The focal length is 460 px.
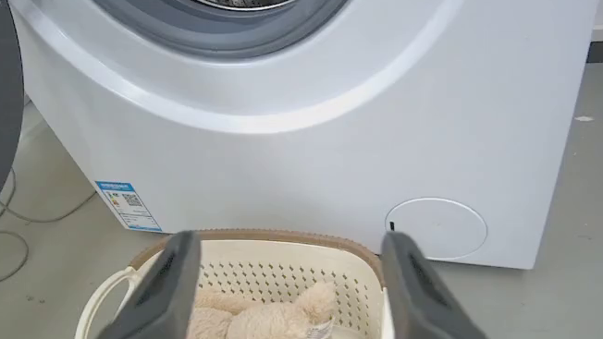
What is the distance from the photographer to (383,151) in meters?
0.480

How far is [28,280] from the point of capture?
758 millimetres

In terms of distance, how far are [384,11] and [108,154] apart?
1.351 ft

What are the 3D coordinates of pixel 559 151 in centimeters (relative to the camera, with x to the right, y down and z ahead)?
(23.5, -1.6, 42.8)

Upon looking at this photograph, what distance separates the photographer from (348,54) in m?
0.441

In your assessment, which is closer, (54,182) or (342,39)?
(342,39)

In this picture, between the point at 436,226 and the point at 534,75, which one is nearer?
the point at 534,75

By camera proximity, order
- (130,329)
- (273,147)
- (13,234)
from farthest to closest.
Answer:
(13,234) → (273,147) → (130,329)

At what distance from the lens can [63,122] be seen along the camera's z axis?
60.2 centimetres

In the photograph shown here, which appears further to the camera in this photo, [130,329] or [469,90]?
[469,90]

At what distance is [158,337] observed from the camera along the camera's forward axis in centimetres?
7.9

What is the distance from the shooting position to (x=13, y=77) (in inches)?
18.69

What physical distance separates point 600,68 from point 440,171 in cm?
58.1

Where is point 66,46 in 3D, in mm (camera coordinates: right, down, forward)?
(-267, -139, 518)

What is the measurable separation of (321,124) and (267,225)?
20.1 centimetres

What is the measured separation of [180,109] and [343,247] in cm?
24.7

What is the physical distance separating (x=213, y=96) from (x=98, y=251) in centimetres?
42.7

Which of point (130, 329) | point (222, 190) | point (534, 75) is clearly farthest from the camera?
point (222, 190)

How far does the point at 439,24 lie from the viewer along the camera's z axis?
388mm

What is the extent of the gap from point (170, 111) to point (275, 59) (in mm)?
150

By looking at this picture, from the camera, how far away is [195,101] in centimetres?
52.9

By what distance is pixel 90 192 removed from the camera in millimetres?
917

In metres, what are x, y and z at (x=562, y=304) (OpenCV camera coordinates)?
(0.310, 0.160, 0.536)
